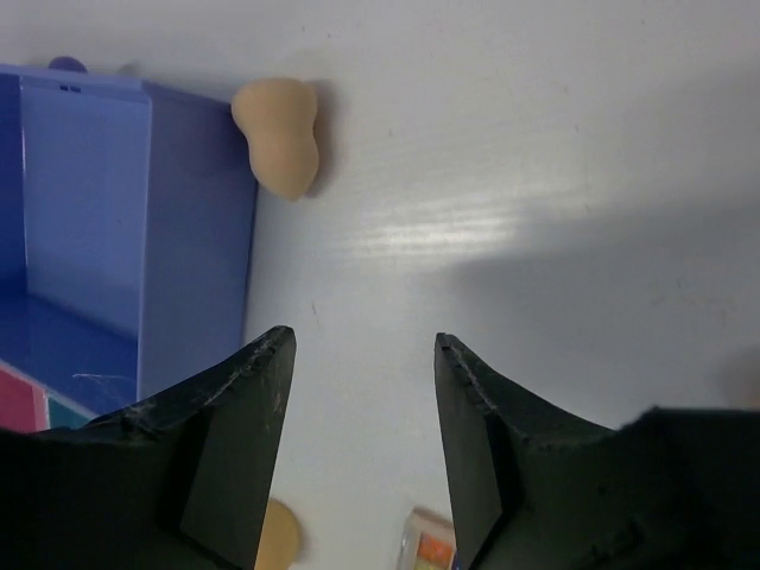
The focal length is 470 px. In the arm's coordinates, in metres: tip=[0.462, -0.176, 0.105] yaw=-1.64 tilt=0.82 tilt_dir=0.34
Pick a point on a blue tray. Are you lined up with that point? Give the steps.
Blue tray: at (196, 238)
Where the gripper would land if it went straight down: (437, 299)
Error right in the picture ~ -0.110 m
Error up in the picture ~ 0.029 m
Picture right, in the arm's axes = (cos(yaw), sin(yaw)) = (cos(-1.64), sin(-1.64)) = (-0.069, -0.998)
Picture up, in the arm's axes = (-sin(yaw), cos(yaw)) = (0.998, -0.069)
Move = error right * picture right + error up * picture up = -0.110 * (-0.069, -0.998) + 0.029 * (0.998, -0.069) = (0.037, 0.108) m
Goal = tip + move = (0.462, -0.176) + (0.037, 0.108) = (0.499, -0.068) m
Length of the move = sqrt(0.037**2 + 0.108**2) = 0.114 m
Lined up (within 0.02 m)? 0.114 >= 0.02, so no
